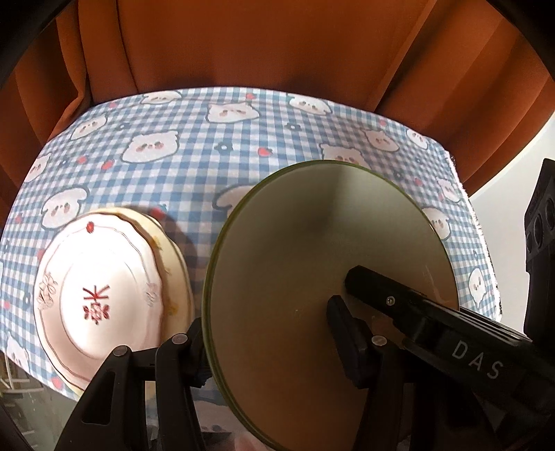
How far are the white patterned plate at (101, 298) and the cream plate at (170, 250) from each other? In centimetres, please.
approximately 9.6 cm

Estimate the real-world distance between the surface at (142, 343) and the surface at (338, 230). In centimetres, please.
approximately 17.2 cm

Farther one, the cream plate at (170, 250) or the surface at (142, 343)?
the cream plate at (170, 250)

